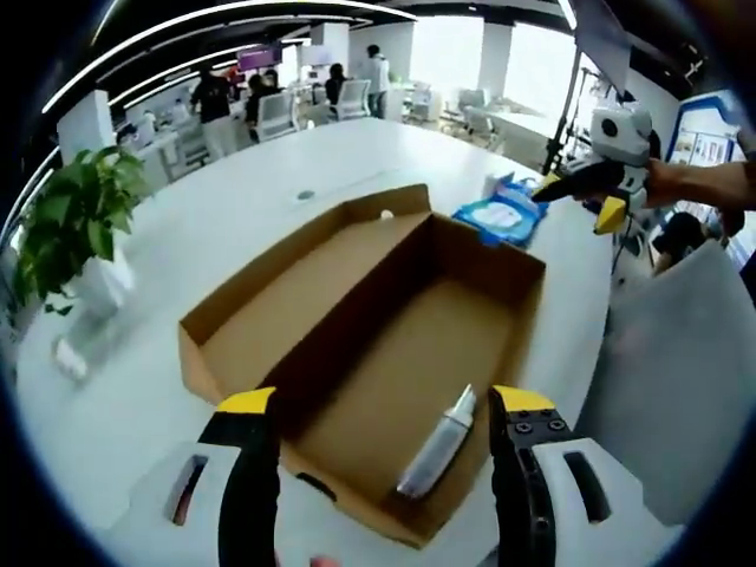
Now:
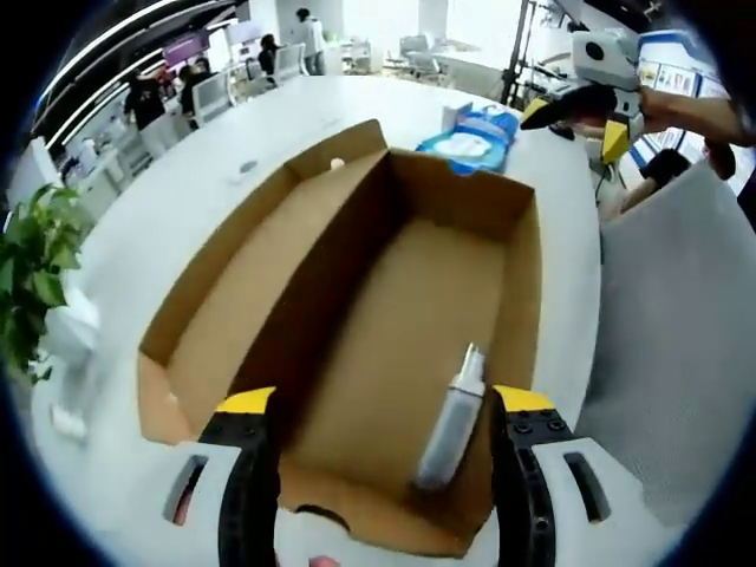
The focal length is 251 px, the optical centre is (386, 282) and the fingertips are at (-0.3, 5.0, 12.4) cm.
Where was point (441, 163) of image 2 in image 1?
[472, 232]
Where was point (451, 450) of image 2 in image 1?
[433, 467]
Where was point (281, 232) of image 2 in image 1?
[328, 264]
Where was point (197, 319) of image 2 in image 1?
[237, 318]
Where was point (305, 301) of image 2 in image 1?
[339, 328]
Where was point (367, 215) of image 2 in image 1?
[404, 267]
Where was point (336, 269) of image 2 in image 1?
[369, 308]
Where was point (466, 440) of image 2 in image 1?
[447, 461]
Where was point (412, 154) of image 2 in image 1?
[450, 220]
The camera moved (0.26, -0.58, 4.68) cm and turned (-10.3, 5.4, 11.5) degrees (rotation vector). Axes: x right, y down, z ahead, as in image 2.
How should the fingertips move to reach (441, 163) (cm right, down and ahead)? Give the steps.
Match in image 1: (472, 232)
Lens distortion: small
With the camera's turn undone = (472, 232) rotated by (10.3, -5.4, -11.5) degrees = (434, 170)
Parallax in x = 434 − 441 = -7 px, too small to triangulate
Depth by eye ≈ 21.9 cm
Right of the camera ≈ 5.3 cm
Down from the camera ≈ -11.4 cm
From the fingertips = (right, down, depth) − fingertips = (5.3, -11.4, 21.9) − (-0.3, 5.0, 12.4) = (5.6, -16.4, 9.5) cm
Would the fingertips close on that exact spot? no
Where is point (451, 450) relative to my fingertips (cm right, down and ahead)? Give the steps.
Match in image 1: (433, 467)
Lens distortion: too large to triangulate
Depth by eye ≈ 14.3 cm
Right of the camera ≈ 4.6 cm
Down from the camera ≈ 11.9 cm
From the fingertips = (right, down, depth) − fingertips = (4.6, 11.9, 14.3) − (-0.3, 5.0, 12.4) = (4.9, 6.9, 1.9) cm
Would the fingertips close on that exact spot? no
